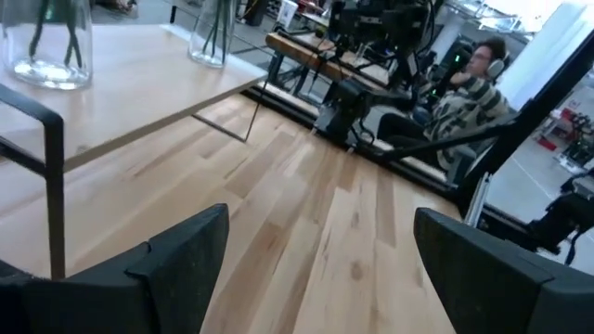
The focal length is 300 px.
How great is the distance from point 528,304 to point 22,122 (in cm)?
27.6

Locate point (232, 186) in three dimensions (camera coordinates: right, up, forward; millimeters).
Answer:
(-106, -28, 478)

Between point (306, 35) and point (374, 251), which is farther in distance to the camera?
point (306, 35)

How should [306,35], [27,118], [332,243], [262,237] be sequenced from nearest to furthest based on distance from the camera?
1. [27,118]
2. [262,237]
3. [332,243]
4. [306,35]

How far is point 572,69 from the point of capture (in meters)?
0.590

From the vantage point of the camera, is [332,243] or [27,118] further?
[332,243]

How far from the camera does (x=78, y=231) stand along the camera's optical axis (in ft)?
1.029

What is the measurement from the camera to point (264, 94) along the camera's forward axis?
813mm

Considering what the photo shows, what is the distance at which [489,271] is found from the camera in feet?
0.235

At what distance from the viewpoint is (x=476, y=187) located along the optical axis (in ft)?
2.384

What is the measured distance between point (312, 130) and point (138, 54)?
1.588 feet

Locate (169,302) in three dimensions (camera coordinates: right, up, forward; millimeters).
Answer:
(-29, -30, 67)

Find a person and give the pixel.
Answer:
(472, 83)

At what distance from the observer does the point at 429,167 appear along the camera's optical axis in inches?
34.82

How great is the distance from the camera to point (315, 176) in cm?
61.2

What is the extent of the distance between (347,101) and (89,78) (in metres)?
0.573

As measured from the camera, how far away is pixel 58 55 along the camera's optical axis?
246 mm

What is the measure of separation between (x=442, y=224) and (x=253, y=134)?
0.582 m
